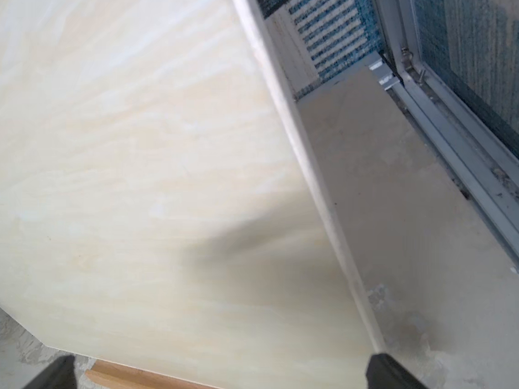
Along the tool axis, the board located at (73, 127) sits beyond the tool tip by 6.7 centimetres.
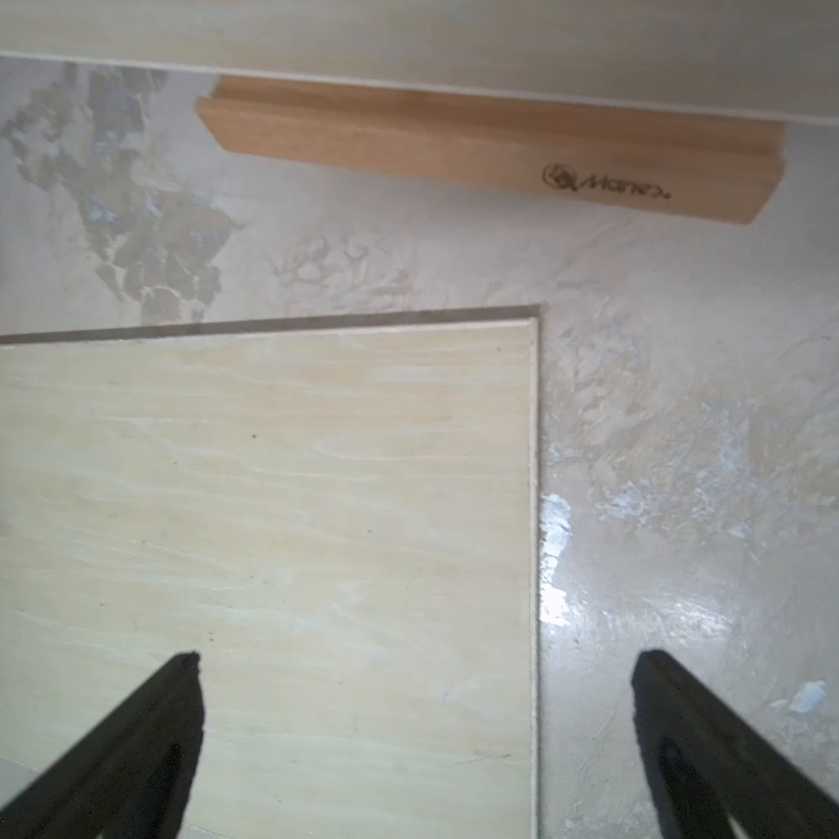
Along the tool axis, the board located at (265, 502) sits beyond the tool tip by 14.7 centimetres.
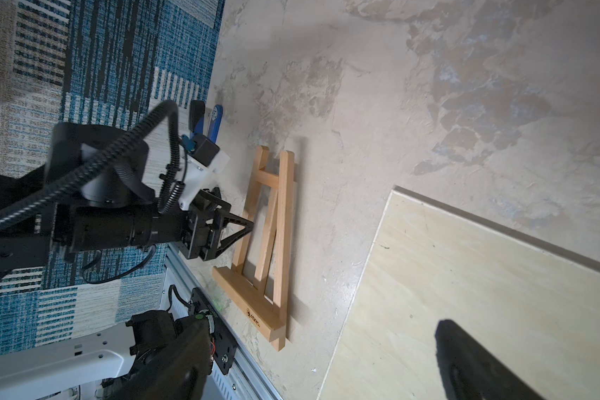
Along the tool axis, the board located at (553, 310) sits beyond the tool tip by 6.7 centimetres.
